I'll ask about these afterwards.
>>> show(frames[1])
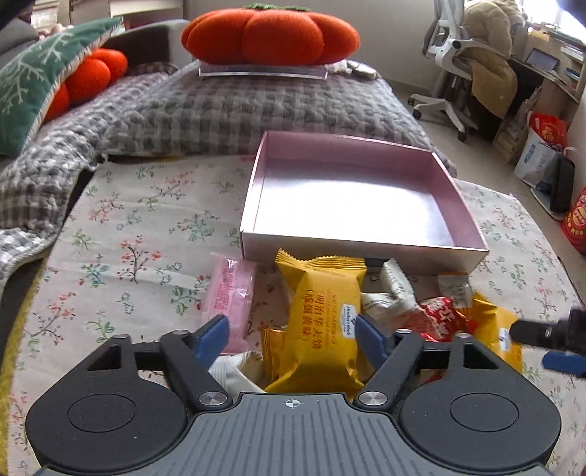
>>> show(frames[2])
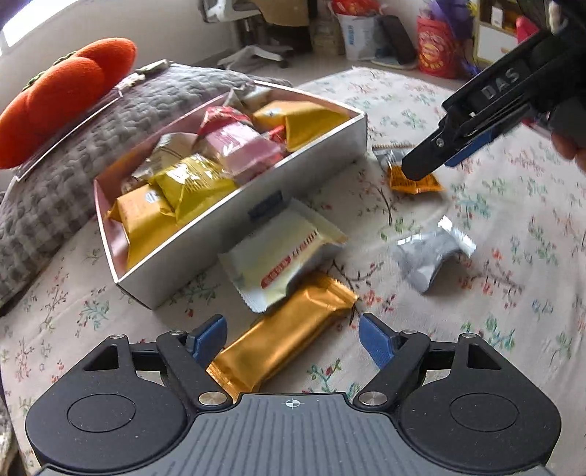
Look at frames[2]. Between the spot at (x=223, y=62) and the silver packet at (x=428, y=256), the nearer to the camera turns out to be the silver packet at (x=428, y=256).
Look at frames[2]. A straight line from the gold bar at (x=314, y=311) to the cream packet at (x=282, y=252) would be 4.9 cm long.
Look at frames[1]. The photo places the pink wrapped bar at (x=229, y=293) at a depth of 21.3 cm.
